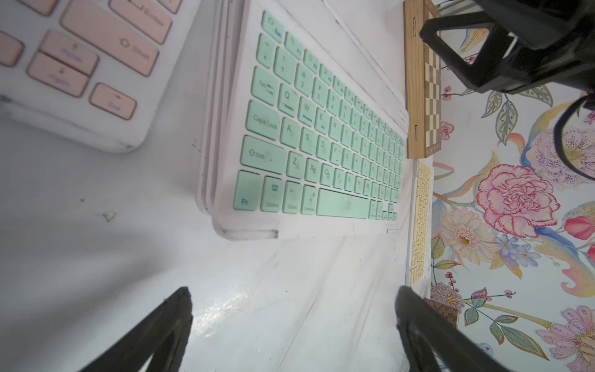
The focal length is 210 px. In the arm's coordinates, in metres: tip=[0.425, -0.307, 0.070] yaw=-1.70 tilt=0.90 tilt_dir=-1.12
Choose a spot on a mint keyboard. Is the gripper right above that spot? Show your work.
Mint keyboard: at (319, 140)
Going straight down, the gripper lands at: (231, 263)
Error right in the image ≈ 0.051 m
Error up in the image ≈ 0.076 m
Image right, in the arm's axes = (cos(yaw), sin(yaw)) = (cos(-1.70), sin(-1.70)) = (-0.129, -0.992)
Image up, in the arm's axes = (-sin(yaw), cos(yaw)) = (0.992, -0.129)
Move = error right × image right + error up × image up = 0.051 × (-0.129, -0.992) + 0.076 × (0.992, -0.129) = (0.069, -0.060) m
New position = tip + move = (0.425, -0.307) + (0.069, -0.060) = (0.494, -0.367) m
Length of the move = √(0.069² + (-0.060)²) = 0.091 m
Lined up (within 0.02 m)? 0.091 ≥ 0.02, so no
